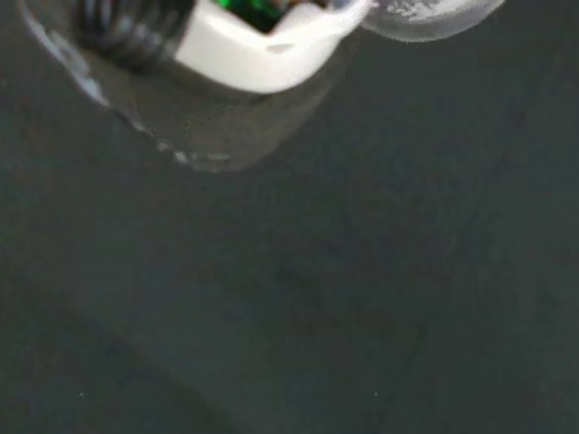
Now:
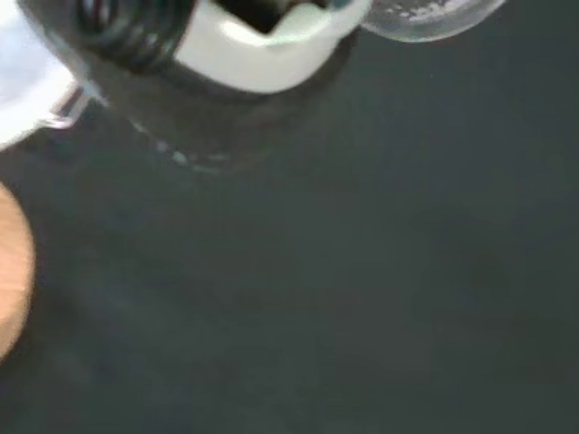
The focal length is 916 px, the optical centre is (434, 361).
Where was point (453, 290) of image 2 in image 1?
[308, 203]
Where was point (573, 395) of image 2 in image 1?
[389, 338]
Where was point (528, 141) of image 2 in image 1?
[415, 78]
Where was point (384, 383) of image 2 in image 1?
[218, 277]
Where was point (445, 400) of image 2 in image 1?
[273, 310]
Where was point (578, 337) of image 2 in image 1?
[408, 284]
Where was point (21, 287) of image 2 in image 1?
out of view
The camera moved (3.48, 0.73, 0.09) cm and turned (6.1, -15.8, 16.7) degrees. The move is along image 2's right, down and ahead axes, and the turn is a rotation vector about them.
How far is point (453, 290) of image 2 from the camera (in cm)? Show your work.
Same point in image 1: (308, 203)
Lens distortion: small
With the camera's turn undone = (308, 203) rotated by (-6.1, 15.8, -16.7) degrees = (533, 307)
Parallax in x = 533 − 453 = 80 px
Pixels from centre = 533 − 434 = 99 px
Depth = (focal length × move right − pixels from centre × move ahead) ÷ parallax = (916 × 3.48 − 99 × 0.09) ÷ 80 = (3187.68 − 8.91) ÷ 80 = 3178.77 ÷ 80 = 39.7 cm
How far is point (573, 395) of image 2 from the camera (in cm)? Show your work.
Same point in image 1: (389, 338)
Lens distortion: small
With the camera's turn undone = (389, 338) rotated by (-6.1, 15.8, -16.7) degrees = (652, 412)
Parallax in x = 652 − 573 = 79 px
Pixels from centre = 652 − 434 = 218 px
Depth = (focal length × move right − pixels from centre × move ahead) ÷ parallax = (916 × 3.48 − 218 × 0.09) ÷ 79 = (3187.68 − 19.62) ÷ 79 = 3168.06 ÷ 79 = 40.1 cm
